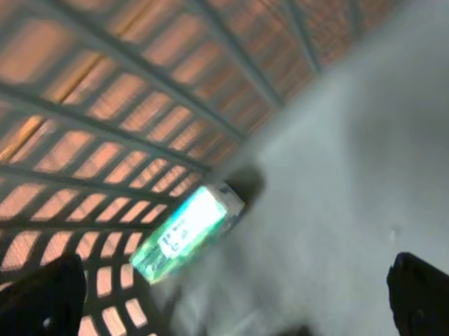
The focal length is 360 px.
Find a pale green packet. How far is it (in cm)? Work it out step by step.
Position in the image: (205, 216)
Opposite edges: (171, 215), (200, 246)
Span in the image = √((200 - 171)² + (246 - 215)²) = 42 px
True span ≈ 2.8 cm
Distance from the camera = focal length × true span / span in the image = 360 × 2.8 / 42 = 24.0 cm
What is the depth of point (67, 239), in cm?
21.7
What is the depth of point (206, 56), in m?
0.173
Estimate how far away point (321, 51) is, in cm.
23.5
